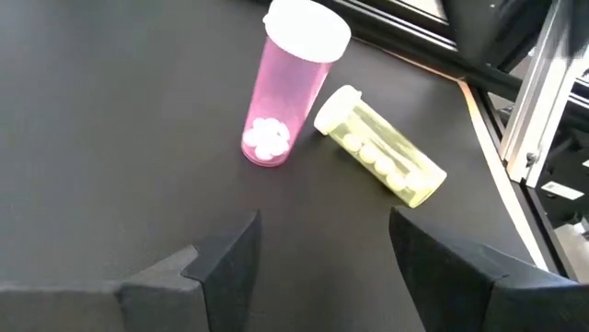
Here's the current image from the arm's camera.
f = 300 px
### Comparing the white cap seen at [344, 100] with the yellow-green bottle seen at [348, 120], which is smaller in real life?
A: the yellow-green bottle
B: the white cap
B: the white cap

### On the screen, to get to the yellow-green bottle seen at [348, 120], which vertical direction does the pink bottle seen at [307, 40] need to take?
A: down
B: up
A: down

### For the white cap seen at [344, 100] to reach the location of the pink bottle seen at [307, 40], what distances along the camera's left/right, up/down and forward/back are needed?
20mm left, 5mm up, 55mm back.

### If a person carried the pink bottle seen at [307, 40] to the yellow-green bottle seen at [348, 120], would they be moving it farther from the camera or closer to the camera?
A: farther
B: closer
A: farther

